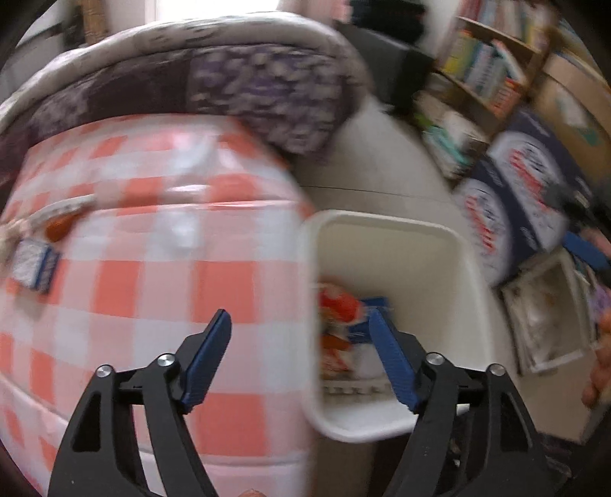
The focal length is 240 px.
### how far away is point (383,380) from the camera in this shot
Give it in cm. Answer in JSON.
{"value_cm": 34.9}

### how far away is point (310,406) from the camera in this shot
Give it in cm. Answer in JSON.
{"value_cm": 15.4}

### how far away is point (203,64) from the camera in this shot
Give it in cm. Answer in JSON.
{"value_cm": 29.5}

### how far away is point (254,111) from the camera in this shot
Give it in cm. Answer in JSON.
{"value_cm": 36.2}

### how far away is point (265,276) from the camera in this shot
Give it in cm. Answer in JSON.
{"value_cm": 20.3}

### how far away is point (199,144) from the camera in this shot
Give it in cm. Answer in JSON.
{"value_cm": 27.9}

